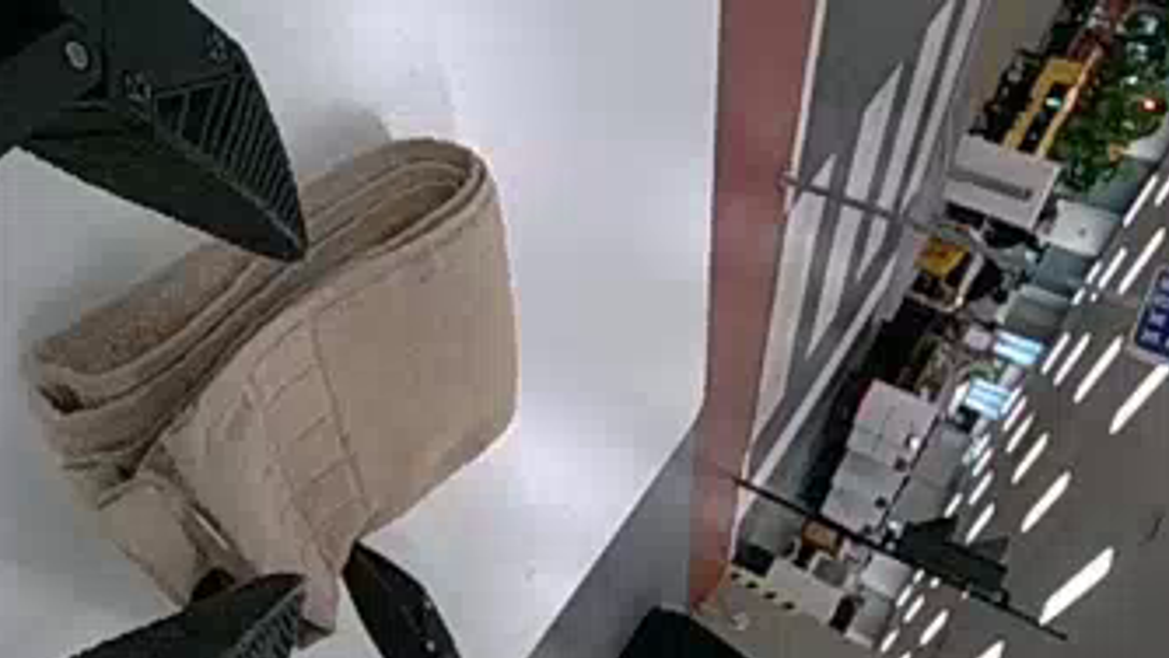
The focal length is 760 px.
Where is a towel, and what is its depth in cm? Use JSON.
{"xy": [267, 393], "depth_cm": 28.7}
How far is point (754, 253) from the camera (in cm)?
353.5
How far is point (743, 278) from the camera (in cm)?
358.2
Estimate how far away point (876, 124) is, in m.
4.241
